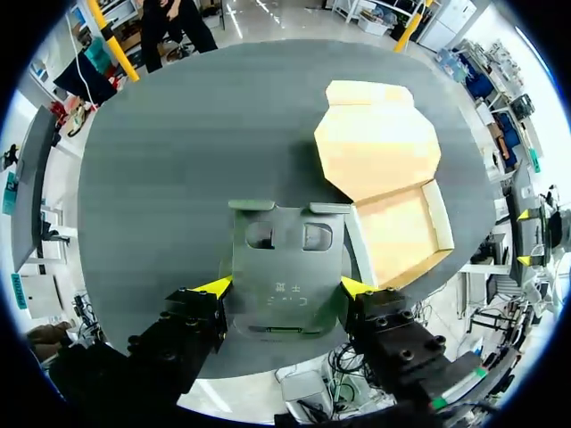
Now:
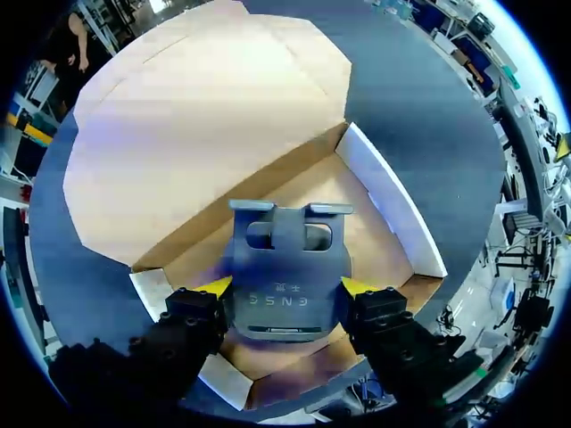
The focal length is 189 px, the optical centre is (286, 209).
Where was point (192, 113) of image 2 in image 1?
[399, 152]
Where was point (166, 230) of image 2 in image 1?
[382, 191]
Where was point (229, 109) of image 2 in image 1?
[409, 158]
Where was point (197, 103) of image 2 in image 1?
[401, 149]
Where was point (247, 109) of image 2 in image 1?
[413, 161]
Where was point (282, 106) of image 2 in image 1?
[421, 165]
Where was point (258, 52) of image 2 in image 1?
[418, 137]
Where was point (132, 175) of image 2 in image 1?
[376, 162]
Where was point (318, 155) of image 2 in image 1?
[418, 186]
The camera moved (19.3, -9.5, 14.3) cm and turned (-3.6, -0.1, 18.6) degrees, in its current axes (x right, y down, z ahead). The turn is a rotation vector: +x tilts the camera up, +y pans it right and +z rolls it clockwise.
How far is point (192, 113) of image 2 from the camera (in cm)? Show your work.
In image 1: (399, 152)
Lens distortion: too large to triangulate
Depth ≈ 9.3 cm
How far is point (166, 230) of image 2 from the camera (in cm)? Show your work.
In image 1: (382, 191)
Lens distortion: too large to triangulate
Depth ≈ 9.8 cm
